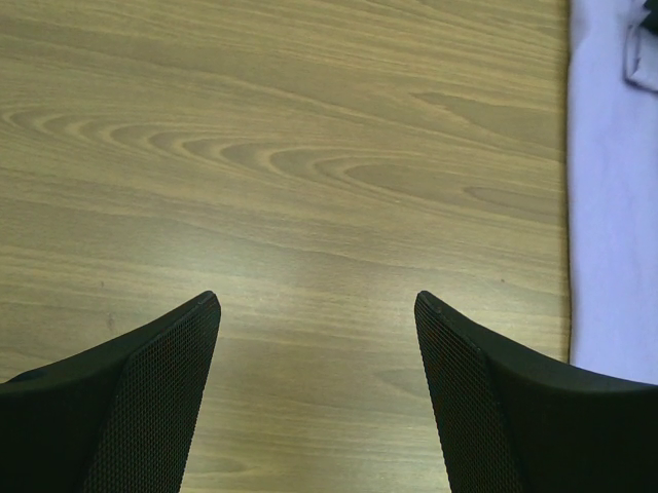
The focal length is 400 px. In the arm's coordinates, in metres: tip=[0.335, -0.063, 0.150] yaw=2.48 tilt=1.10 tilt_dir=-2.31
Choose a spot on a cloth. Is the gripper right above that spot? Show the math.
Cloth: at (613, 102)
Spot straight below the gripper: (292, 319)
Error right in the picture ~ 0.271 m
Error up in the picture ~ 0.186 m
Picture right, in the arm's axes = (cos(yaw), sin(yaw)) = (cos(2.48), sin(2.48)) = (-0.789, 0.614)
Picture up, in the arm's axes = (-sin(yaw), cos(yaw)) = (-0.614, -0.789)
Move = error right * picture right + error up * picture up = 0.271 * (-0.789, 0.614) + 0.186 * (-0.614, -0.789) = (-0.328, 0.020) m
Goal = tip + move = (0.335, -0.063) + (-0.328, 0.020) = (0.007, -0.043) m
Length of the move = sqrt((-0.328)**2 + 0.020**2) = 0.329 m
Lined up (within 0.02 m)? 0.329 >= 0.02, so no
